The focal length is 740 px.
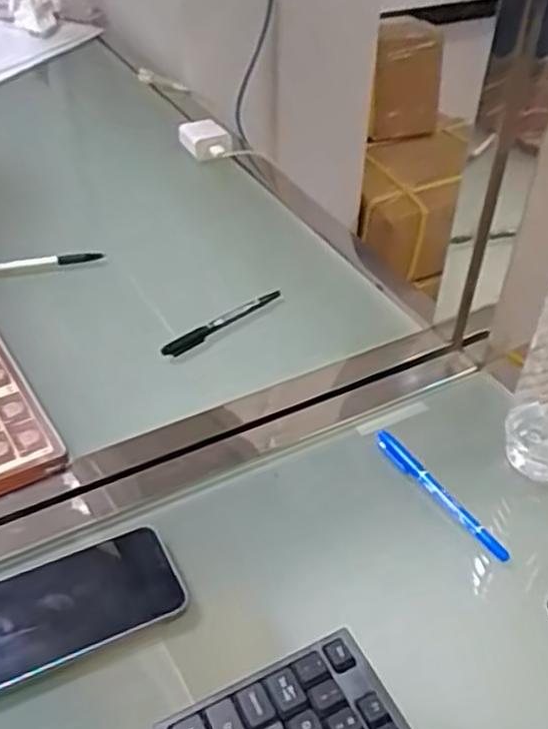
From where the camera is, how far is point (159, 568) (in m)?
0.49

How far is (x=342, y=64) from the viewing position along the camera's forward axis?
125.6cm

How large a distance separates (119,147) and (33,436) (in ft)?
1.94

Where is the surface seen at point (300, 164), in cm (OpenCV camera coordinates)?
(4.8, -34.6, 130.9)

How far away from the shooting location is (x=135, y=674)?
447mm

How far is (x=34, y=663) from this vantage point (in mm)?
438

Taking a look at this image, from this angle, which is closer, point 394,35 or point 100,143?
point 100,143

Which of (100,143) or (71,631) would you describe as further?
(100,143)

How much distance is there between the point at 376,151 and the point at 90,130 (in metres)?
0.67

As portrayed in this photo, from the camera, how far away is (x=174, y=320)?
31.91 inches

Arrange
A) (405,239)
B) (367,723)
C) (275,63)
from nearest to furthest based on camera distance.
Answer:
(367,723)
(275,63)
(405,239)

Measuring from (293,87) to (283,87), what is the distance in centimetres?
1.9

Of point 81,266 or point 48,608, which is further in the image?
point 81,266

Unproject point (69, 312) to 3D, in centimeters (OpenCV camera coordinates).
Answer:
(-21.1, -5.3, 78.9)

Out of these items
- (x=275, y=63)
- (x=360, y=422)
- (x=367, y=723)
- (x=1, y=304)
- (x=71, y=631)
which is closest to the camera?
(x=367, y=723)

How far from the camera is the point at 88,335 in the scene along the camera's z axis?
0.80 meters

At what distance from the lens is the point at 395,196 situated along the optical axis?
1.39 m

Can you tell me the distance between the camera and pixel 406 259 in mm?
1367

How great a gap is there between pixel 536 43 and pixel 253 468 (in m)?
0.38

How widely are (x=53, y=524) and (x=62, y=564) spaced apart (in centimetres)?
4.2

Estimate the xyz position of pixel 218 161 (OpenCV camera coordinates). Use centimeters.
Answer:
(-6.8, -25.3, 95.2)

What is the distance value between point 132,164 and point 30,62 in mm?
339

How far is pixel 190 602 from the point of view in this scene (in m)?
0.47
